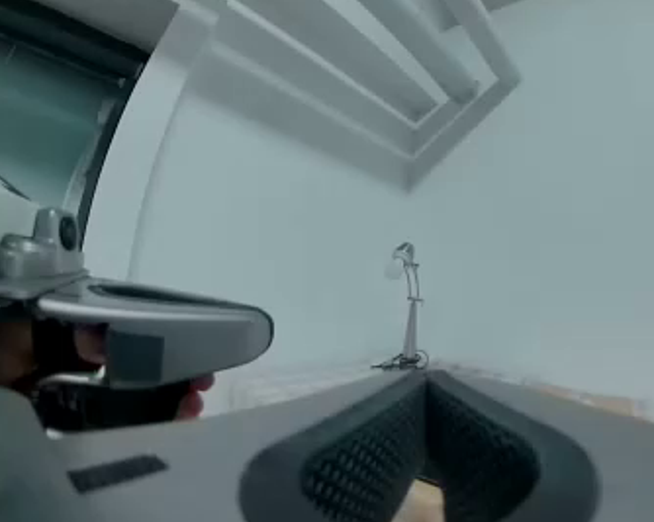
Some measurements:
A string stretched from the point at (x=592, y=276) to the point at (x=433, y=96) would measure 104 cm.
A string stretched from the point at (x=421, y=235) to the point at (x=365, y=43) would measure 80 cm.
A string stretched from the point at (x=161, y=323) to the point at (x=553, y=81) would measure 126 cm.
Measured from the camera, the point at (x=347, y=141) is 107 cm away.
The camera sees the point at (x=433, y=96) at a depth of 117 cm.
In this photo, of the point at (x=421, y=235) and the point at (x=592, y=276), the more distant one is the point at (x=421, y=235).
